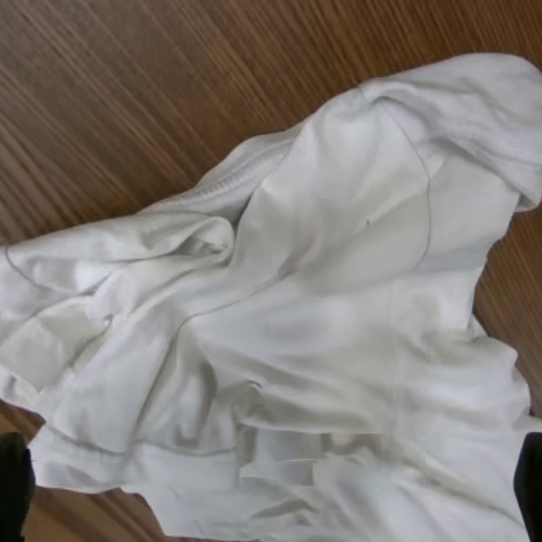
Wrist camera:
State the distance between the gripper fingertips and the white T-shirt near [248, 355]. In metres, please. Roughly is fine. Answer in JSON. Answer: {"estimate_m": 0.14}
